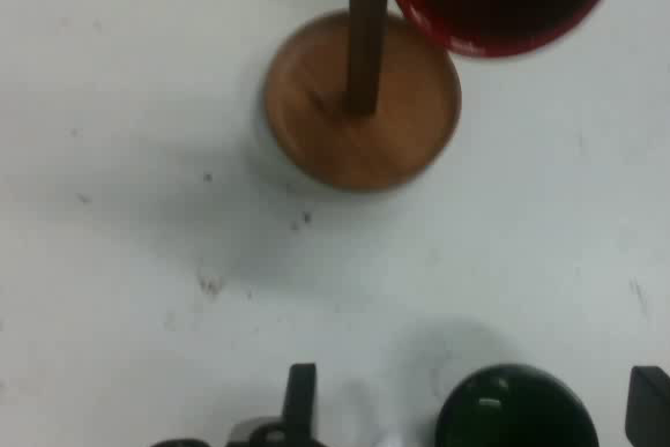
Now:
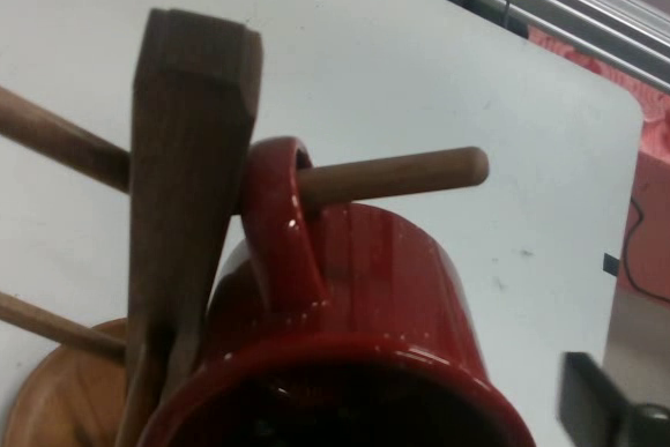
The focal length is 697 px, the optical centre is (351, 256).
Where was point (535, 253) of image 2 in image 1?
out of view
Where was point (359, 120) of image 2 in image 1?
out of view
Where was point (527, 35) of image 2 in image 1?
out of view
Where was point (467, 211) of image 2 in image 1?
out of view
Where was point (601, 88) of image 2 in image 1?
out of view
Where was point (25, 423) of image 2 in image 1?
[275, 93]
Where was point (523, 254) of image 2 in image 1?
out of view
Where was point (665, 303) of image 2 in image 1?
out of view
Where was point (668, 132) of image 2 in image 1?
out of view
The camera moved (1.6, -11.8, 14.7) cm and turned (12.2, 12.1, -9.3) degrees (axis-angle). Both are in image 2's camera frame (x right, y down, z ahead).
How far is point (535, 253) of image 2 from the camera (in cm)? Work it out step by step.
Same point in image 1: out of view, so can't triangulate
Depth by eye: about 55.5 cm
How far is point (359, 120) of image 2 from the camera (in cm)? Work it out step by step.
Same point in image 1: out of view, so can't triangulate
Depth by eye: about 57.3 cm
